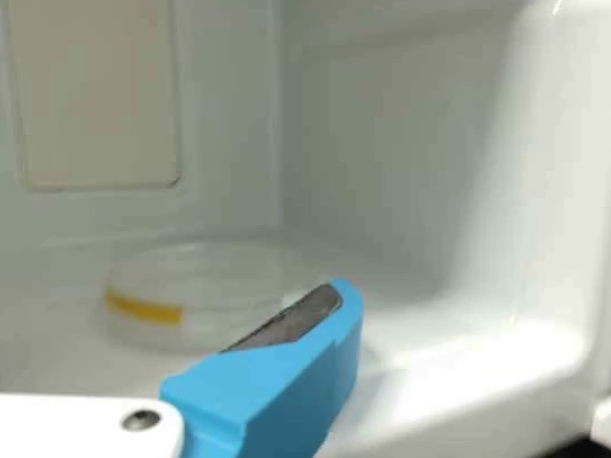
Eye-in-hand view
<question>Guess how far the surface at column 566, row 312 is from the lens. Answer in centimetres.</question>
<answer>Approximately 20.8 centimeters.</answer>
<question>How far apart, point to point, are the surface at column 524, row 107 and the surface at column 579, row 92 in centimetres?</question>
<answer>My estimate is 2.4 centimeters.</answer>
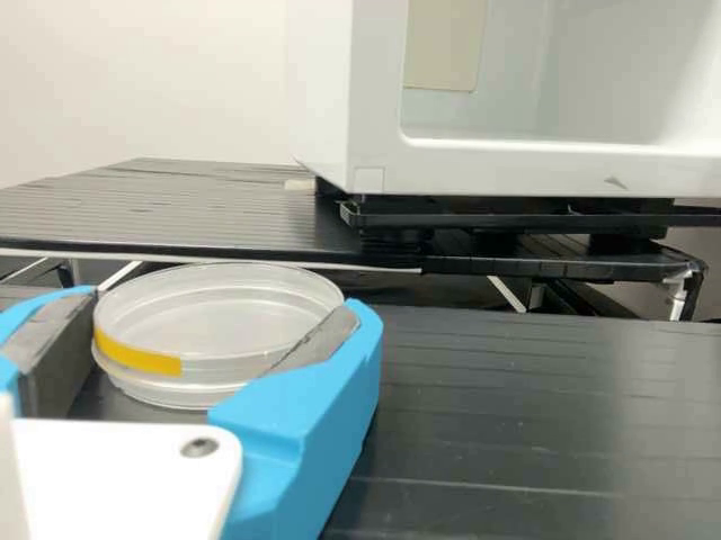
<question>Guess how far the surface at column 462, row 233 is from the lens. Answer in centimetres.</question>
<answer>Approximately 43.2 centimeters.</answer>
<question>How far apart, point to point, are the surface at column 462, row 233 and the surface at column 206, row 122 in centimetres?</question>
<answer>My estimate is 71.7 centimeters.</answer>
